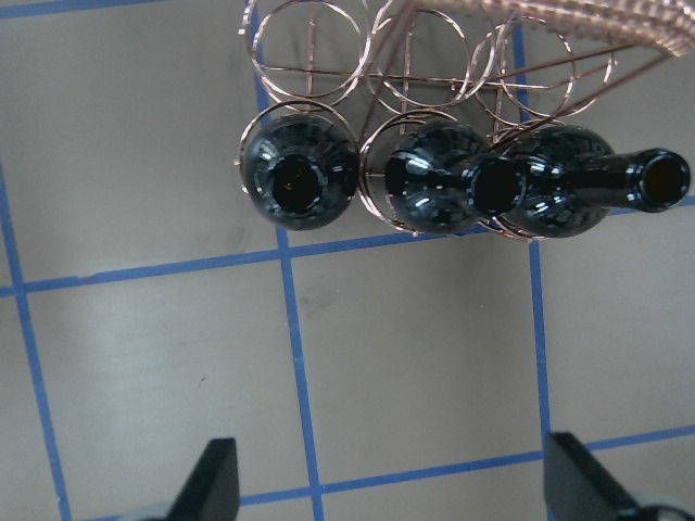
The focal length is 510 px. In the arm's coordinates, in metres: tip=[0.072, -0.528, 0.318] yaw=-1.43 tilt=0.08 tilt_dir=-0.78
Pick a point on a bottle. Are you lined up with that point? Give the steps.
Bottle: at (300, 163)
Where the gripper would land: (342, 300)
Gap right in the picture ~ -0.028 m
Gap up in the picture ~ 0.097 m
Picture right, in the arm's axes = (cos(yaw), sin(yaw)) = (cos(-1.43), sin(-1.43)) = (0.140, -0.990)
Picture up, in the arm's axes = (-sin(yaw), cos(yaw)) = (0.990, 0.140)
Move = gap right * picture right + gap up * picture up = -0.028 * (0.140, -0.990) + 0.097 * (0.990, 0.140) = (0.092, 0.041) m
Target = tip + move = (0.072, -0.528) + (0.092, 0.041) = (0.164, -0.487) m
Distance to move = sqrt(0.092**2 + 0.041**2) = 0.101 m
Lined up (within 0.02 m)? 0.101 >= 0.02, so no
